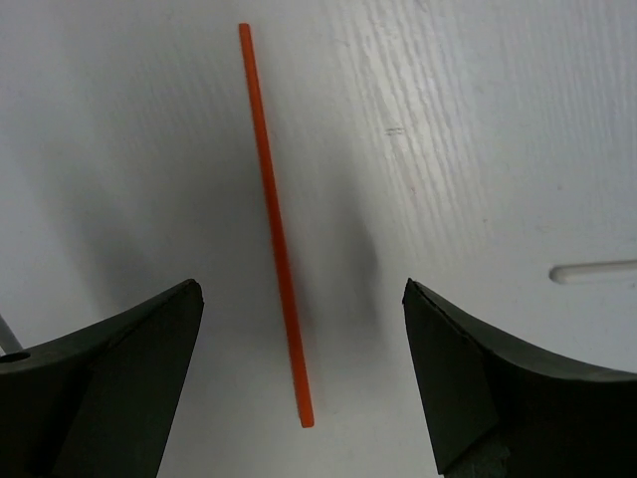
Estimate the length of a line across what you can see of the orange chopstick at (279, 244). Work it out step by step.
Actual size ≈ 19.3 cm
Edge pixels: (245, 22), (307, 426)
Size in pixels = √((307 - 245)² + (426 - 22)²) = 409 px
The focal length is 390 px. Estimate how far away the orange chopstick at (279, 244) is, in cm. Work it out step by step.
Depth = focal length · actual size / size in pixels = 390 · 19.3 / 409 = 18.4 cm
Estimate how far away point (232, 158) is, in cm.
16.5
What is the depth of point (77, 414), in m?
0.07
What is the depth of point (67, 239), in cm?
17.5
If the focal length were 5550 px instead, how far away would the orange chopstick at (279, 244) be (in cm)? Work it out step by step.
Depth = focal length · actual size / size in pixels = 5550 · 19.3 / 409 = 261.9 cm
